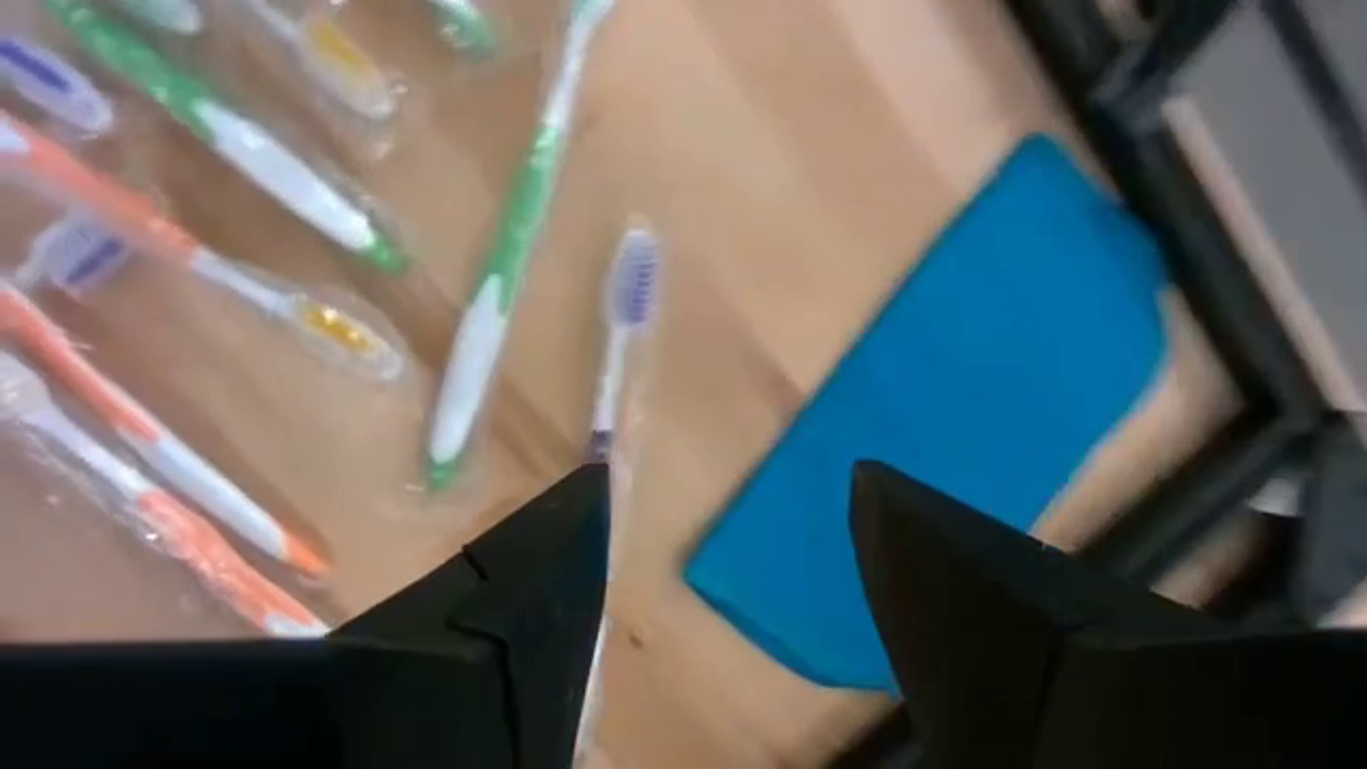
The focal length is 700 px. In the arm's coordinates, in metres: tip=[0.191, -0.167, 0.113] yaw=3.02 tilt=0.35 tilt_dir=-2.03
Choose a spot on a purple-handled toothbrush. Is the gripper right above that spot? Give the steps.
Purple-handled toothbrush: at (633, 280)
Where the gripper would land: (665, 421)
Gap right in the picture ≈ -0.011 m
Gap up in the picture ≈ 0.046 m
Picture right, in the arm's axes = (cos(yaw), sin(yaw)) = (cos(3.02), sin(3.02)) = (-0.993, 0.121)
Picture up, in the arm's axes = (-sin(yaw), cos(yaw)) = (-0.121, -0.993)
Move = gap right * picture right + gap up * picture up = -0.011 * (-0.993, 0.121) + 0.046 * (-0.121, -0.993) = (0.005, -0.047) m
New position = tip + move = (0.191, -0.167) + (0.005, -0.047) = (0.196, -0.214) m
Length of the move = sqrt(0.005^2 + (-0.047)^2) = 0.047 m
Lined up (within 0.02 m)? 0.047 >= 0.02, so no
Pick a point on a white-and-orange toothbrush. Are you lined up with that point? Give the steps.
White-and-orange toothbrush: at (39, 163)
Where the gripper would land: (665, 421)
Gap right in the picture ≈ -0.182 m
Gap up in the picture ≈ 0.076 m
Picture right, in the arm's axes = (cos(yaw), sin(yaw)) = (cos(3.02), sin(3.02)) = (-0.993, 0.121)
Picture up, in the arm's axes = (-sin(yaw), cos(yaw)) = (-0.121, -0.993)
Move = gap right * picture right + gap up * picture up = -0.182 * (-0.993, 0.121) + 0.076 * (-0.121, -0.993) = (0.172, -0.097) m
New position = tip + move = (0.191, -0.167) + (0.172, -0.097) = (0.363, -0.264) m
Length of the move = sqrt(0.172^2 + (-0.097)^2) = 0.197 m
Lined up (within 0.02 m)? 0.197 >= 0.02, so no
